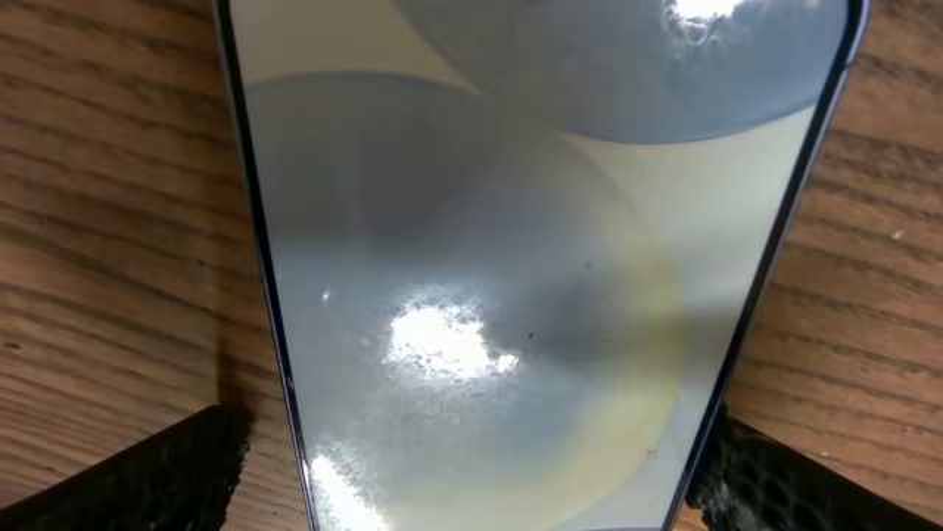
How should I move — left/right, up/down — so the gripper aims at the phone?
right: 1 centimeter, then up: 6 centimeters
